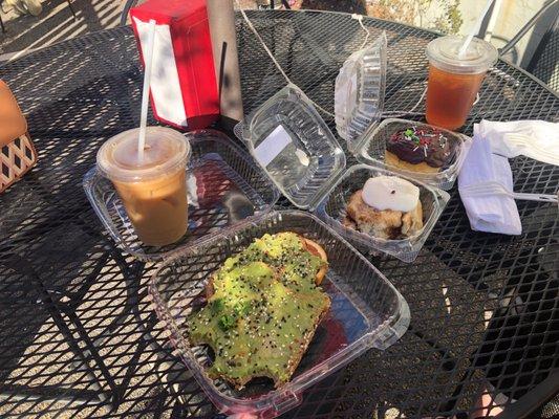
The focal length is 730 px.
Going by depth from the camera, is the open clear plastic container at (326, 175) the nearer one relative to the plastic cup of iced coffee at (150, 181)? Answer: No.
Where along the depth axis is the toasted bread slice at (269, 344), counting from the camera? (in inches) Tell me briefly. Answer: 24.3 inches, roughly.
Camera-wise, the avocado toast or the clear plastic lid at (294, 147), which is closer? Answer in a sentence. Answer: The avocado toast is closer.
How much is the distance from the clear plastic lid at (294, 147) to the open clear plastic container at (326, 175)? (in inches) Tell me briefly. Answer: approx 2.1 inches
